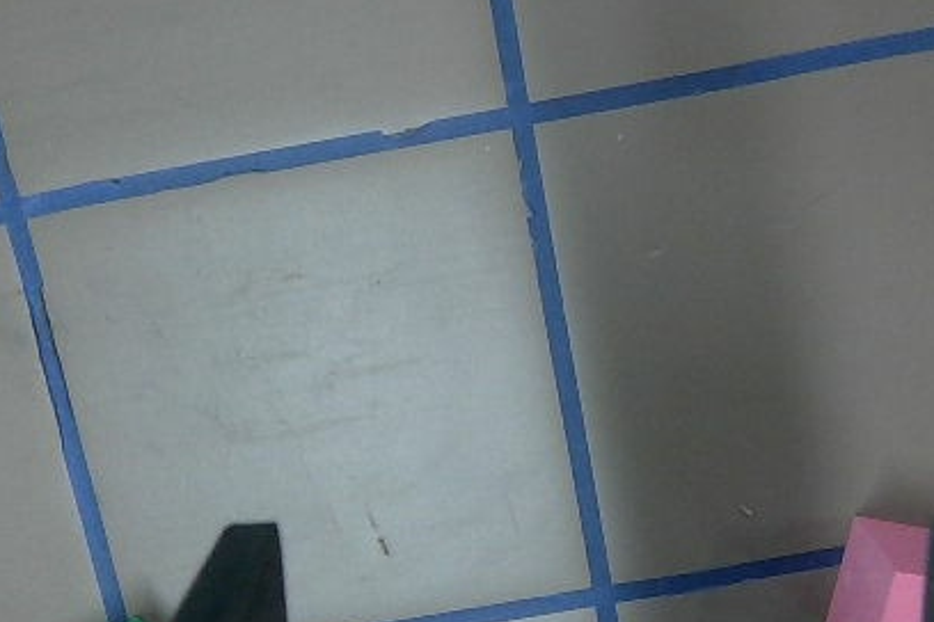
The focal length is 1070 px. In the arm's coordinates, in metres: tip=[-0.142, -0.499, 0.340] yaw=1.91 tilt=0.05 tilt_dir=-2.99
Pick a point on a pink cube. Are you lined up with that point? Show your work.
Pink cube: pixel (877, 609)
Where the gripper would land: (562, 250)
Offset right in the image: about 0.133 m
Offset up in the image: about -0.152 m
Image right, in the arm's axes = (cos(yaw), sin(yaw)) = (cos(1.91), sin(1.91)) = (-0.333, 0.943)
Image up, in the arm's axes = (-sin(yaw), cos(yaw)) = (-0.943, -0.333)
Move = offset right * image right + offset up * image up = 0.133 * (-0.333, 0.943) + (-0.152) * (-0.943, -0.333) = (0.099, 0.176) m
New position = tip + move = (-0.142, -0.499) + (0.099, 0.176) = (-0.043, -0.323) m
Length of the move = sqrt(0.099^2 + 0.176^2) = 0.202 m
Lined up (within 0.02 m)? 0.202 >= 0.02, so no
